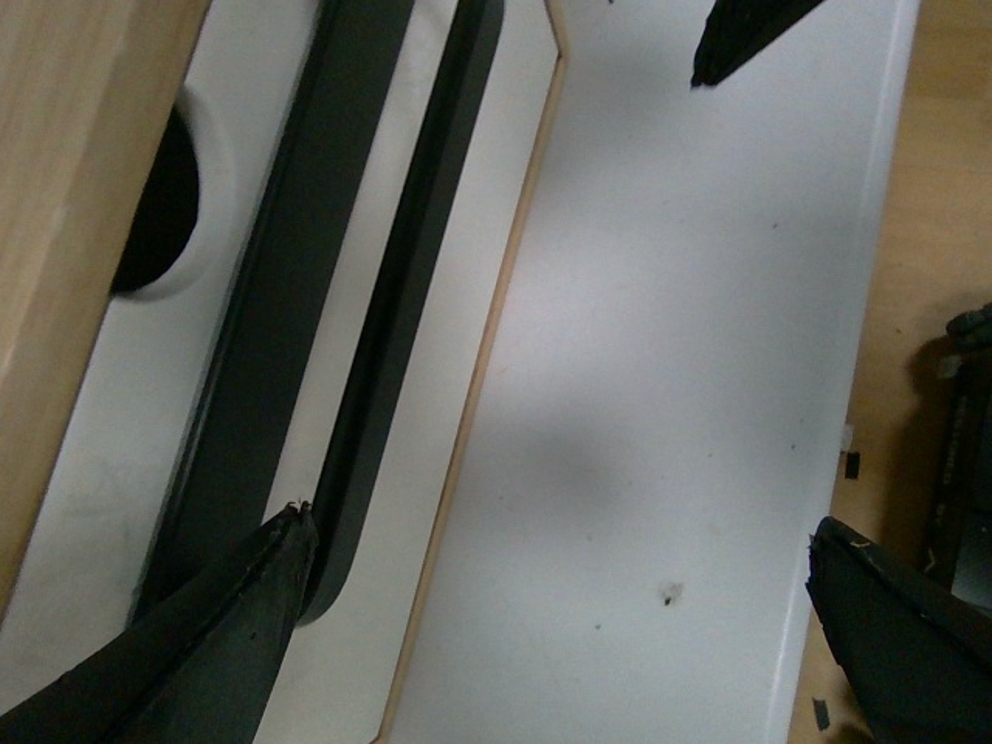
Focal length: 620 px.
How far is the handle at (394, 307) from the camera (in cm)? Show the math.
True span ≈ 1.4 cm
Endpoints: (371, 301), (421, 315)
Apparent span = √((421 - 371)² + (315 - 301)²) = 52 px
Depth = focal length × true span / apparent span = 620 × 1.4 / 52 = 16.7 cm
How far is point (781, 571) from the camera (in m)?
0.249
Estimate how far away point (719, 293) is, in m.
0.275
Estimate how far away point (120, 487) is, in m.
0.108
